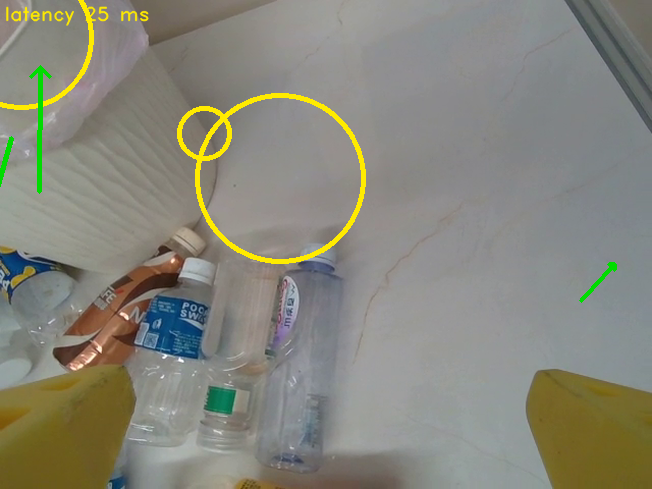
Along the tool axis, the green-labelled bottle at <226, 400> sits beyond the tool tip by 6.3 inches.
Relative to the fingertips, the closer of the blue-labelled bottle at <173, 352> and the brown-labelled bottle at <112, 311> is the blue-labelled bottle.
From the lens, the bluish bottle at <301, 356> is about 12.7 inches away.
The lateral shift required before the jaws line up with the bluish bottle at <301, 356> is 0.9 inches to the left.
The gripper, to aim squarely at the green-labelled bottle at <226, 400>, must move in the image down.
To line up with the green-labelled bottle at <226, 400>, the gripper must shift left.
